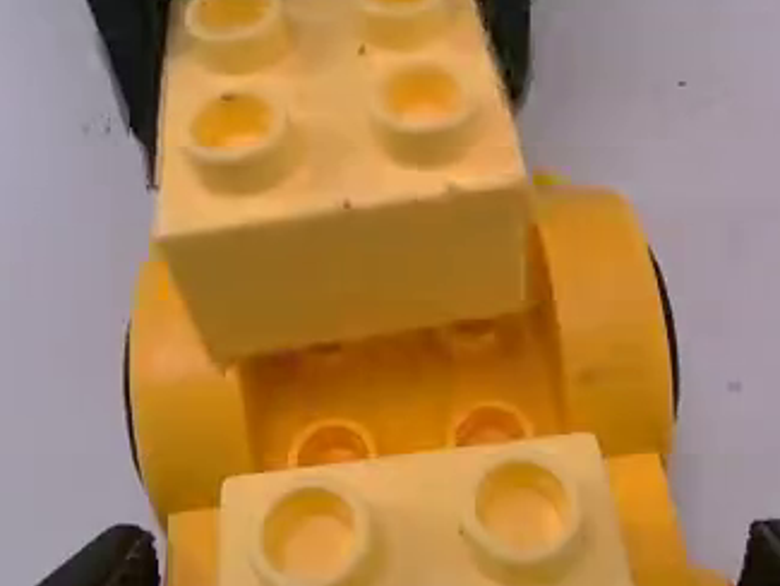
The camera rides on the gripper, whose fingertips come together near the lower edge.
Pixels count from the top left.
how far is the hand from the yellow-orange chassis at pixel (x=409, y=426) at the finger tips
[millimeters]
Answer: 16 mm
